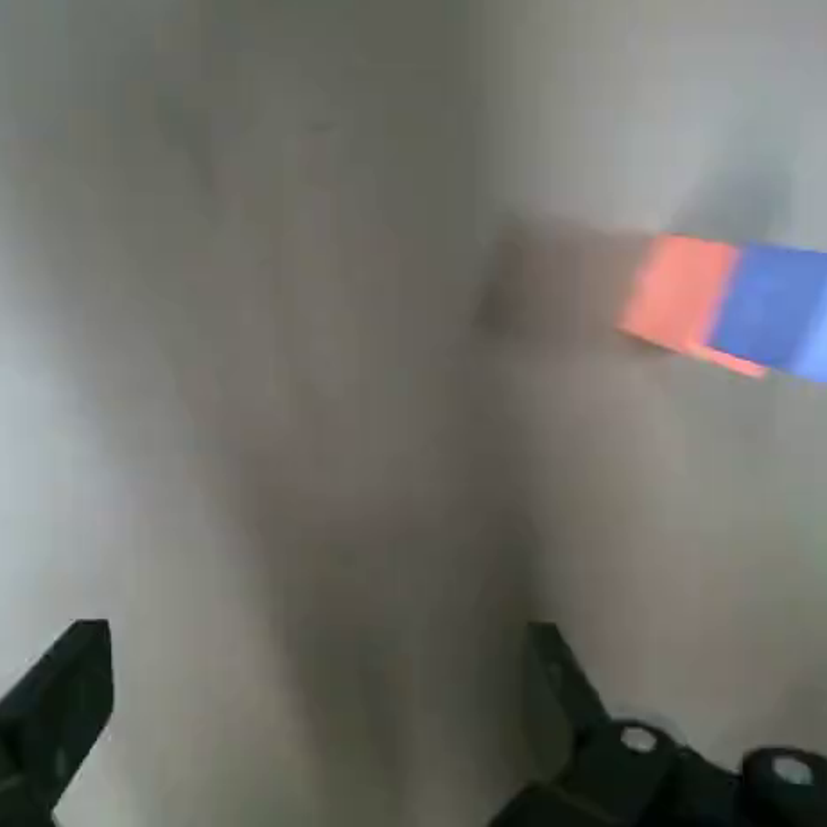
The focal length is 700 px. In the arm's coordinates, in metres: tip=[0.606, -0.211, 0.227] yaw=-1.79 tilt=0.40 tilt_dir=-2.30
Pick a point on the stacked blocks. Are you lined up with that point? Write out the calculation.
Stacked blocks: pixel (770, 307)
Spot straight below the gripper: (194, 372)
Offset right in the image ≈ 0.276 m
Offset up in the image ≈ 0.033 m
Image right, in the arm's axes = (cos(yaw), sin(yaw)) = (cos(-1.79), sin(-1.79)) = (-0.217, -0.976)
Image up, in the arm's axes = (-sin(yaw), cos(yaw)) = (0.976, -0.217)
Move = offset right × image right + offset up × image up = 0.276 × (-0.217, -0.976) + 0.033 × (0.976, -0.217) = (-0.028, -0.277) m
New position = tip + move = (0.606, -0.211) + (-0.028, -0.277) = (0.578, -0.488) m
Distance to move = √((-0.028)² + (-0.277)²) = 0.278 m
Lined up (within 0.02 m)? 0.278 ≥ 0.02, so no
